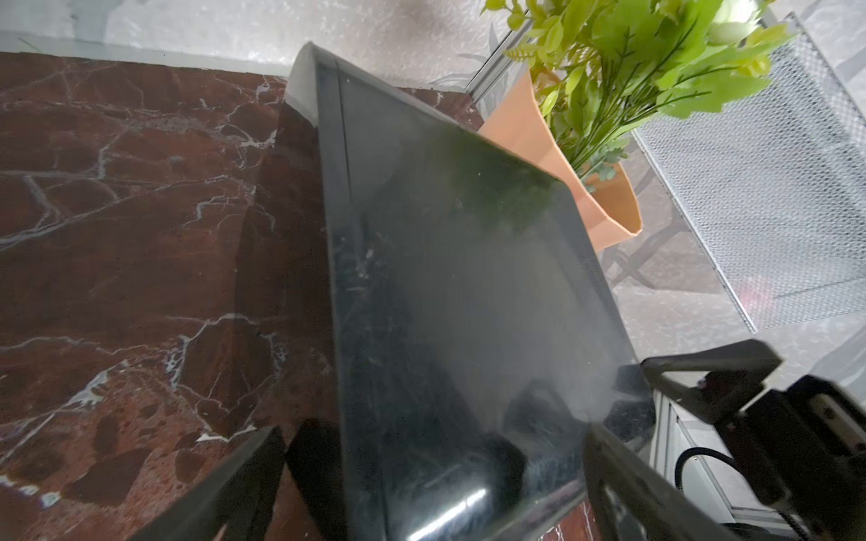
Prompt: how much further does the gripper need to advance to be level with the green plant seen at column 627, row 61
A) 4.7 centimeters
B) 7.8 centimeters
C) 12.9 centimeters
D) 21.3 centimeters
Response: D)

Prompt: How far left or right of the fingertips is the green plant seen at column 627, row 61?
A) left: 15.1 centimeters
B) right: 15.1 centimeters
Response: B)

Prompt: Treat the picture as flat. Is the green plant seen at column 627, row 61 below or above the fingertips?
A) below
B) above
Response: B)

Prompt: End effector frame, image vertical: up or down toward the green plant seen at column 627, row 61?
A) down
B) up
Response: B)

